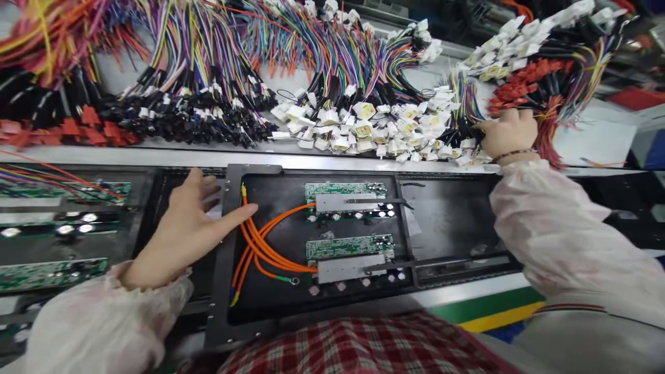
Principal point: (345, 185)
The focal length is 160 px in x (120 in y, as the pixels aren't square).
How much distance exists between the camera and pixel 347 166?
33.5 cm

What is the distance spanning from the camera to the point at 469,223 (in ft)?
1.639

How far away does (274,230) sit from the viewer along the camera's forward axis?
0.899 ft

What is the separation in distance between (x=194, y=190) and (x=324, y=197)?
16.9 cm

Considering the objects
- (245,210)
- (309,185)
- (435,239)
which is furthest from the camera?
(435,239)

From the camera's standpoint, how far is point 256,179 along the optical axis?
28.4 cm

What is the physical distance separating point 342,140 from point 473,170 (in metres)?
0.357

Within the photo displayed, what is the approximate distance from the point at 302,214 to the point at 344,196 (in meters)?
0.087

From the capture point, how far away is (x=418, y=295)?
0.298 m

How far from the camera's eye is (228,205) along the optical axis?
228 mm

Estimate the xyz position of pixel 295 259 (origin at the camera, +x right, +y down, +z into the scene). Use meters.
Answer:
(-0.082, 0.161, 0.267)

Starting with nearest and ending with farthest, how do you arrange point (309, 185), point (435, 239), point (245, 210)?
point (245, 210)
point (309, 185)
point (435, 239)

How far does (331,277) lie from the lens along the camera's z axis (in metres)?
0.243

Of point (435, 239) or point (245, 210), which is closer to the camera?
point (245, 210)

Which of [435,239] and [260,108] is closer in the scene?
[260,108]

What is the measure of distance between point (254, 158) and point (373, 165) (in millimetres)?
242

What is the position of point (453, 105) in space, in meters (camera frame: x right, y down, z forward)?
(0.231, -0.227, 0.347)

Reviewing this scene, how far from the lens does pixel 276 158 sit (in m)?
0.320

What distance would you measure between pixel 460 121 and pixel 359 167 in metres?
0.316

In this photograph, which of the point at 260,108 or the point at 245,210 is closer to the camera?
the point at 245,210

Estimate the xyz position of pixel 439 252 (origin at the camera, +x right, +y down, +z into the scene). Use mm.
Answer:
(262, 245, 451)

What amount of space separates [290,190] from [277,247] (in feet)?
0.422

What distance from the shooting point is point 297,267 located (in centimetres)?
25.0
